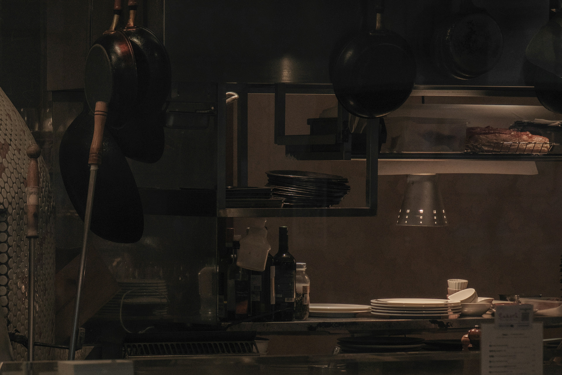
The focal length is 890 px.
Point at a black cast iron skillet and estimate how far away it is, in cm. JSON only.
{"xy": [108, 184], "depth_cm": 242.7}
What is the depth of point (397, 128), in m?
2.787
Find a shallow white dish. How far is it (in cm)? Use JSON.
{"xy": [413, 302], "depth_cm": 292.3}
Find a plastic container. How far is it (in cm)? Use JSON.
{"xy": [425, 134], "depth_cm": 276.7}
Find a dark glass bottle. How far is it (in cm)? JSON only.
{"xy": [284, 278], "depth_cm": 281.0}
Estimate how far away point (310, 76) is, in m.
2.389
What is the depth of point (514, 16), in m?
2.291
